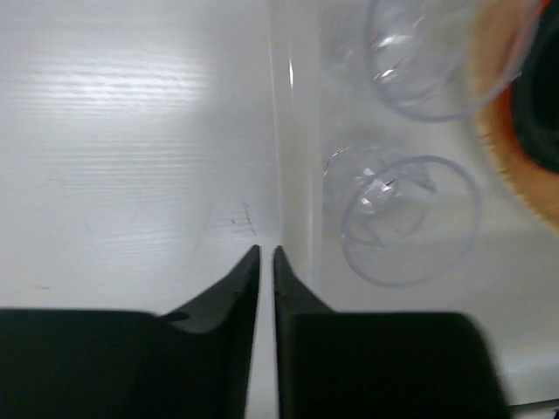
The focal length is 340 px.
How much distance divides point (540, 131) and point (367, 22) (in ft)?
0.503

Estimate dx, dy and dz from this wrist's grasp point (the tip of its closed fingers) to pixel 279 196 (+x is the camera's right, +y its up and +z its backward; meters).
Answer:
(0.006, 0.030, -0.131)

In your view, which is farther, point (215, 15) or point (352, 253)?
point (352, 253)

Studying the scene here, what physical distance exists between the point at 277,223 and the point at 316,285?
0.075 metres

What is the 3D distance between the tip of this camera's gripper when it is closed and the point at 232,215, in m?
0.136

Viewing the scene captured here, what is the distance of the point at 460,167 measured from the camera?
296mm

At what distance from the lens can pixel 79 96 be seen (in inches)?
9.10

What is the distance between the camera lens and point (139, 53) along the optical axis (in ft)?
0.745

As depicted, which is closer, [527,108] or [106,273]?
[527,108]

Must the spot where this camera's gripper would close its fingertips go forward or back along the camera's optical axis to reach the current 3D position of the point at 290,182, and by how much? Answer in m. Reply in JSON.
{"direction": "forward", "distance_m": 0.128}

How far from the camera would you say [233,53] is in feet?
0.774

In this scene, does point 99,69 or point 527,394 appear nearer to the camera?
point 99,69

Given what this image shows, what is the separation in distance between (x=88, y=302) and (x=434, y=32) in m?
0.350

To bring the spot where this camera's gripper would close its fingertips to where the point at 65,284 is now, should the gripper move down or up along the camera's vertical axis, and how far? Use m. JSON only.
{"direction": "down", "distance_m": 0.042}

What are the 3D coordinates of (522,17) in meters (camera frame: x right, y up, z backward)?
(0.170, 0.136, -0.238)

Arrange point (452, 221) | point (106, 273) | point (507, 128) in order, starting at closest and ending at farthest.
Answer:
point (507, 128) → point (106, 273) → point (452, 221)

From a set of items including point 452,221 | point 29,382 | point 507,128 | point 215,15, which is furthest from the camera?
point 452,221

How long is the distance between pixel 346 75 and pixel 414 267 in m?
0.191

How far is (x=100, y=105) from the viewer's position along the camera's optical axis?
23.5 cm

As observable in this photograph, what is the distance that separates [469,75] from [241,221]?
197 mm

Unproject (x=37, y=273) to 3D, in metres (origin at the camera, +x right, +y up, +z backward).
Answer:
(-0.195, -0.049, -0.273)

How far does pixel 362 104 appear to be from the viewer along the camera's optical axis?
26.3 cm

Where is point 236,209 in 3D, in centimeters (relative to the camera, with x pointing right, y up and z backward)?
(-3.5, 0.2, -27.9)

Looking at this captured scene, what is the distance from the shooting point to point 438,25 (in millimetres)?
250

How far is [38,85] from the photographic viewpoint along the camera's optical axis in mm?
225

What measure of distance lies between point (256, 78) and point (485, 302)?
0.326 metres

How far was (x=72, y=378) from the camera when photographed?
30 mm
